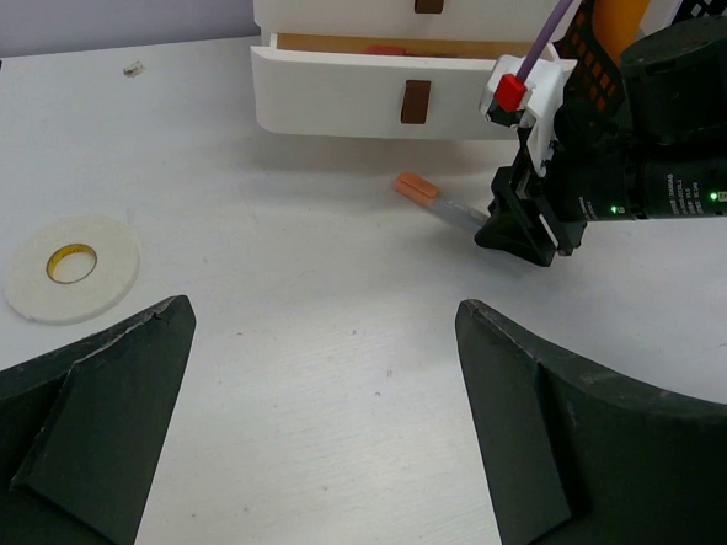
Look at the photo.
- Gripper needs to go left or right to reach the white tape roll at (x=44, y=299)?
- left
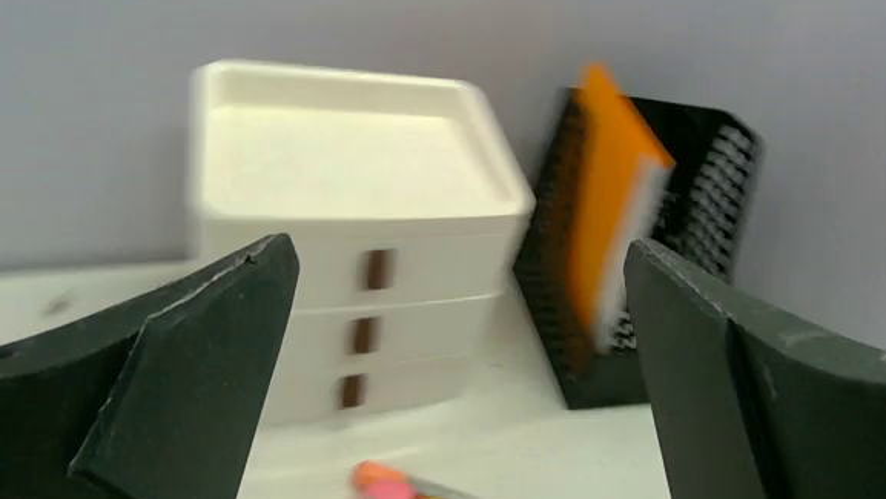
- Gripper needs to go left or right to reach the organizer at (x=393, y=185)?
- left
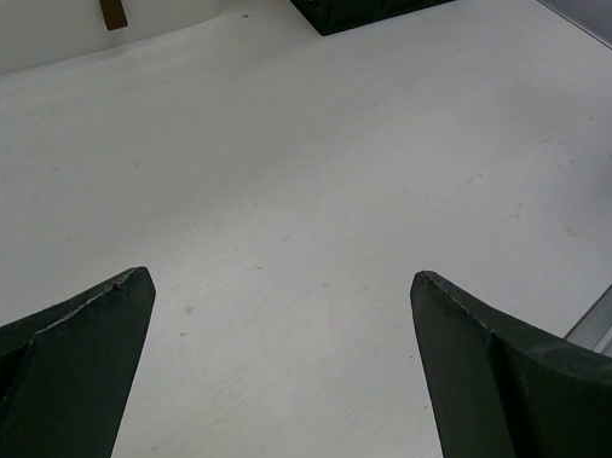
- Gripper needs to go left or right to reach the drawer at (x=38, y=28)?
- left
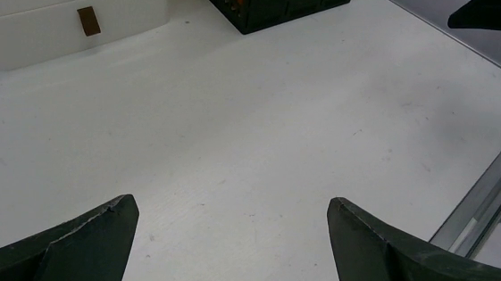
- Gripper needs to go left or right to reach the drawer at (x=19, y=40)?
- left
